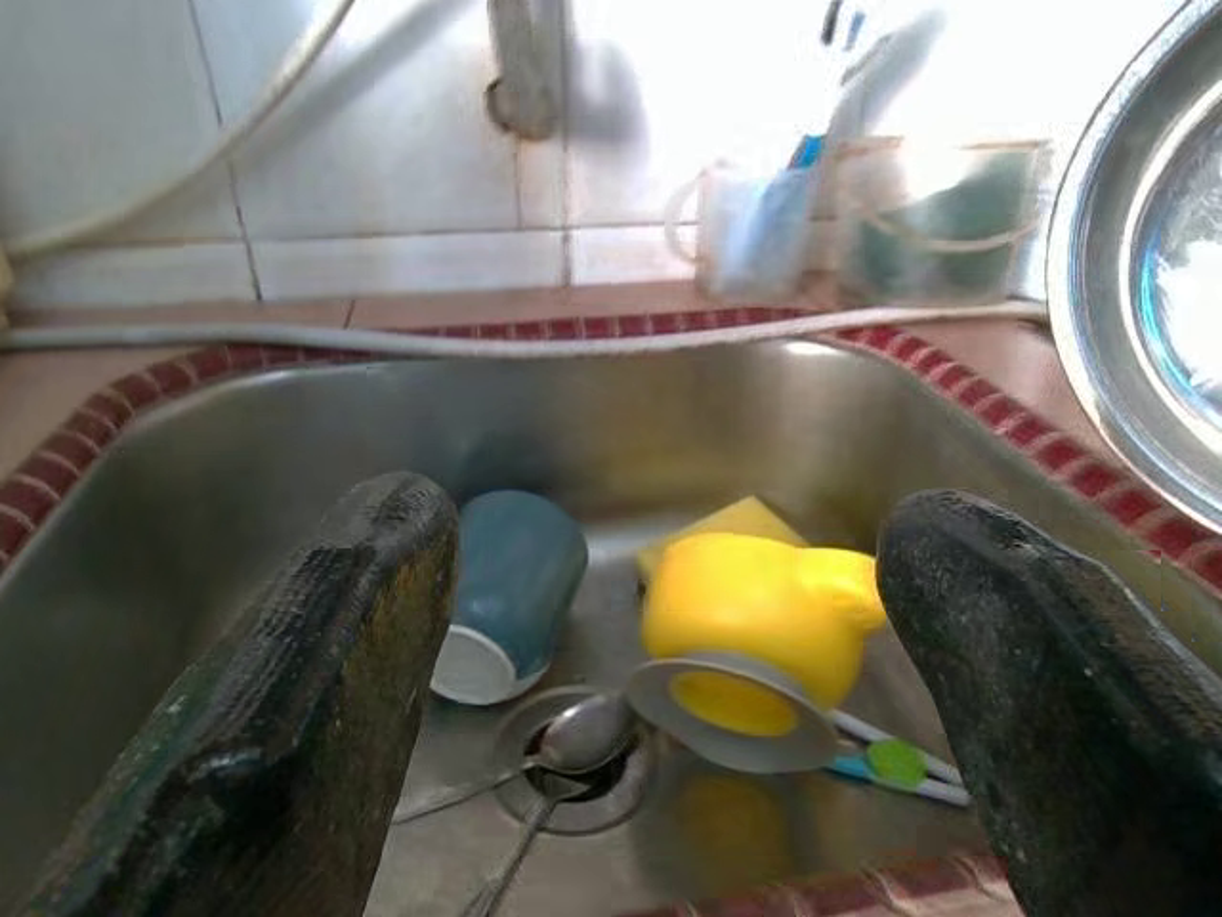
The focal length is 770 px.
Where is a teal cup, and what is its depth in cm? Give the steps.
Position in the image: (506, 585)
Opposite edges: (496, 704), (531, 493)
Size in pixels = √((531 − 496)² + (704 − 493)²) = 214 px
True size ≈ 10.9 cm
Depth = focal length × true size / size in pixels = 770 × 10.9 / 214 = 39.2 cm
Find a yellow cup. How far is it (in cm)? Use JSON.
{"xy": [755, 612], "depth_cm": 32.6}
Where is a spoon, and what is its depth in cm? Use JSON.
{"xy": [571, 736], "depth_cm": 37.9}
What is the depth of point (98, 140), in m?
0.40
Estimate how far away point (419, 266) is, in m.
0.47
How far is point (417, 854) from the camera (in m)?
0.33
